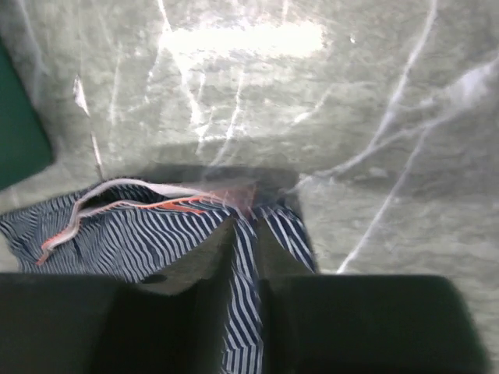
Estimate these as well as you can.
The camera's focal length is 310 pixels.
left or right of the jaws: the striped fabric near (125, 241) Left.
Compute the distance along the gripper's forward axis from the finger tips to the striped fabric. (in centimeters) 4.4 cm.
